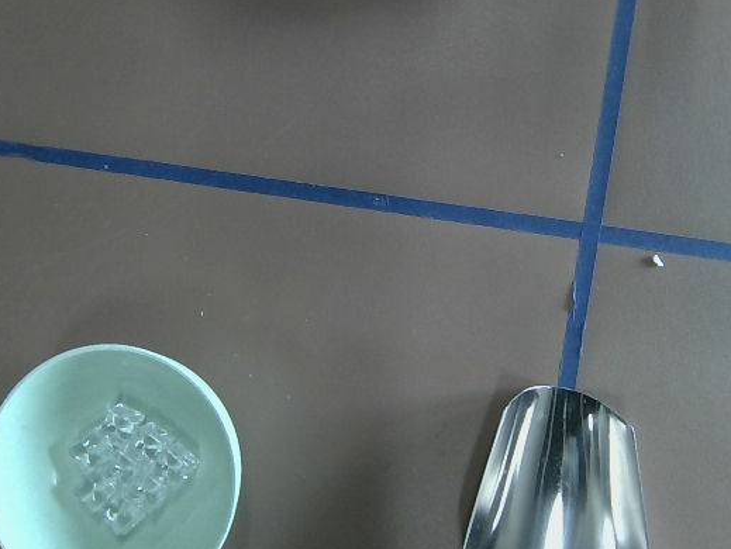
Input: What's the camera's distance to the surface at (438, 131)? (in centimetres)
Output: The depth is 37.8 centimeters.
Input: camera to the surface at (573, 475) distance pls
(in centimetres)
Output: I'd say 34.4 centimeters.
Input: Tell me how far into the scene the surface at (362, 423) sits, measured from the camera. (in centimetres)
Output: The surface at (362, 423) sits about 37.6 centimeters away.
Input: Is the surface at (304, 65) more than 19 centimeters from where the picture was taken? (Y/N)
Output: Y
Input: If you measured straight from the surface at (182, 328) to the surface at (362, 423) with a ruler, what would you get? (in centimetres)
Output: Estimated: 12.0 centimeters.
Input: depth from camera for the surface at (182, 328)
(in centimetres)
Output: Looks like 38.8 centimeters.
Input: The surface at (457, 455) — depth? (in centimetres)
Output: I'd say 37.0 centimeters.
